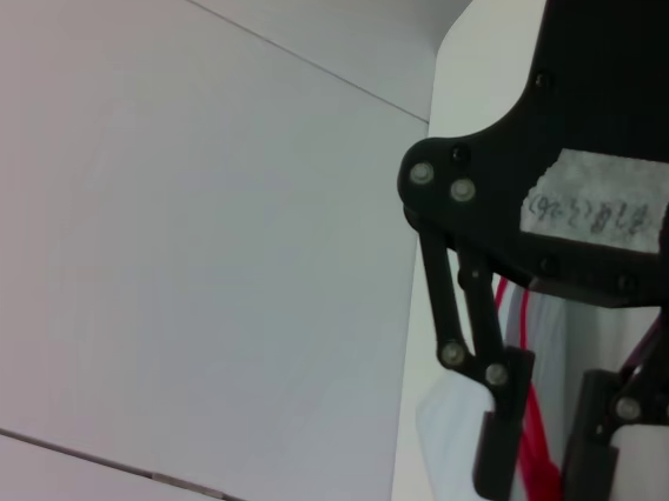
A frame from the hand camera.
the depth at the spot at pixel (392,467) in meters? about 0.537 m
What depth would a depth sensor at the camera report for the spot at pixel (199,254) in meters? about 0.545 m
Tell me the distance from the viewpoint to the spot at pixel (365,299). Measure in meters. about 0.595 m
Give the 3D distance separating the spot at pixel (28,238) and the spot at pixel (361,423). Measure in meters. about 0.272 m
